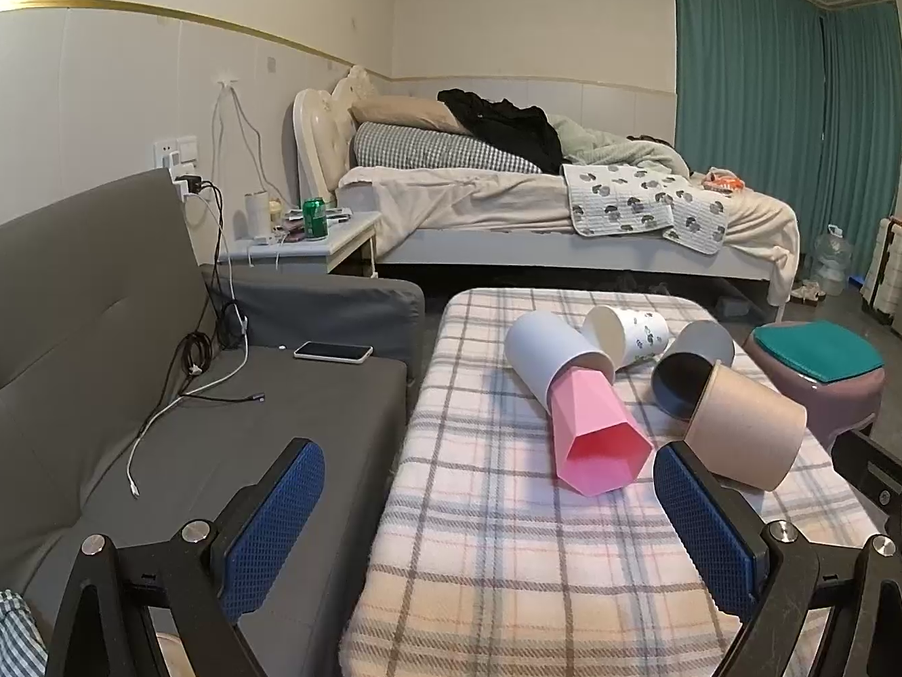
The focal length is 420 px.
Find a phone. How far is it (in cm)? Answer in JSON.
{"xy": [332, 351], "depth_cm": 84.2}
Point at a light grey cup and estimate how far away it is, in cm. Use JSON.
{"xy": [550, 357], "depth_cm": 35.1}
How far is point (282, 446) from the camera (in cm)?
58.7
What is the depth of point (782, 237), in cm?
144.9
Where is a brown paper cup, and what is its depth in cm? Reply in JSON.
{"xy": [747, 432], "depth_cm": 25.1}
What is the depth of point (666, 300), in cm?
63.1
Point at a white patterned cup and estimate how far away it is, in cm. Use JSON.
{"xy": [629, 333], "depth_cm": 40.6}
